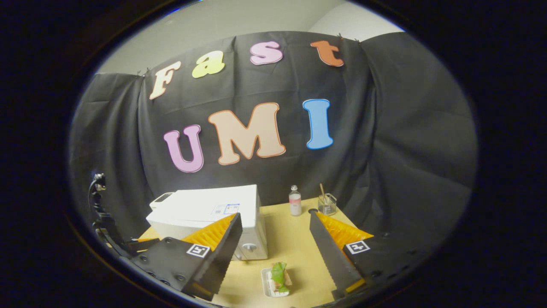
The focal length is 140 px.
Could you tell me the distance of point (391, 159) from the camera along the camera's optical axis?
598 millimetres

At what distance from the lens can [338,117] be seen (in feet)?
2.236

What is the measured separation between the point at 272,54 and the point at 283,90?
0.292 m

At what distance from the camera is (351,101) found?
2.134ft

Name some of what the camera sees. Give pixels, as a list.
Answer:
- glass (326, 205)
- tray (268, 283)

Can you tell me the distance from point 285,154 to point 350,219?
0.808 meters

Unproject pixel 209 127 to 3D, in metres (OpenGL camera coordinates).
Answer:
(-0.332, 0.185, -0.647)

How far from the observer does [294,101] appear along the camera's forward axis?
25.12 inches

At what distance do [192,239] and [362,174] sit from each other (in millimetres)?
990

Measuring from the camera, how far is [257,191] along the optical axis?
555 mm

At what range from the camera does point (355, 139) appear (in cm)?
71.9

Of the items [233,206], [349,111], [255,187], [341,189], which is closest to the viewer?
[233,206]

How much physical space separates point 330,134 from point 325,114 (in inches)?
4.94

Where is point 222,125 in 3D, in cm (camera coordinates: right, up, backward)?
(-25.5, 18.6, -64.4)

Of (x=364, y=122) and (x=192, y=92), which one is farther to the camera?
(x=364, y=122)

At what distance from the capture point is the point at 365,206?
817 mm

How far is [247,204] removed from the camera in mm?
430
